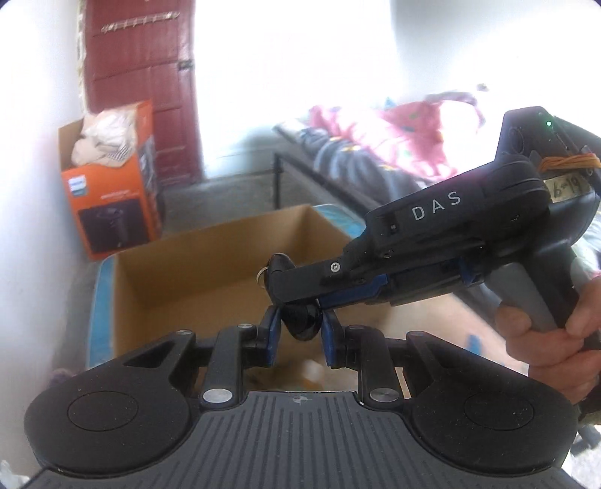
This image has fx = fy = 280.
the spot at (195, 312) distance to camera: 0.375 m
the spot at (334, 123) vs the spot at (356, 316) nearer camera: the spot at (356, 316)
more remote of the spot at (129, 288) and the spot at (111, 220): the spot at (111, 220)
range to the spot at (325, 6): 1.545 m
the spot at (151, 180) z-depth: 1.273 m
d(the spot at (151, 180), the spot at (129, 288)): 1.150 m
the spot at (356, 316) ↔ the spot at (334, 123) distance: 0.845 m
